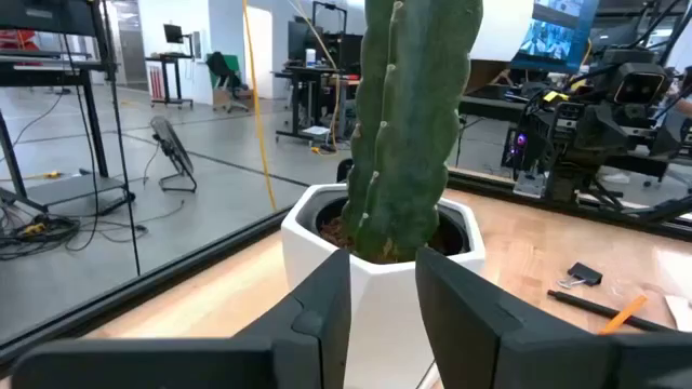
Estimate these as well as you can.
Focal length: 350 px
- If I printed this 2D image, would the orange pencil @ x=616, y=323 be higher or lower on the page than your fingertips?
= lower
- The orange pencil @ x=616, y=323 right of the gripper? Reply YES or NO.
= YES
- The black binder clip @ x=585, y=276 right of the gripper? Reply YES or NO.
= YES
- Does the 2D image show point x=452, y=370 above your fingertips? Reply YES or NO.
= NO
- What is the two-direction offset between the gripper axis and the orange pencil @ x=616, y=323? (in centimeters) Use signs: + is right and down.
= (26.1, 18.4)
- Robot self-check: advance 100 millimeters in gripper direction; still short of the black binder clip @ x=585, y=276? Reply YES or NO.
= YES
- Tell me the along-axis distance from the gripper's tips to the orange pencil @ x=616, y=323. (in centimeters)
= 19.2
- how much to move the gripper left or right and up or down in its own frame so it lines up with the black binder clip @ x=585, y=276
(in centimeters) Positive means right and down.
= (28.9, 18.8)
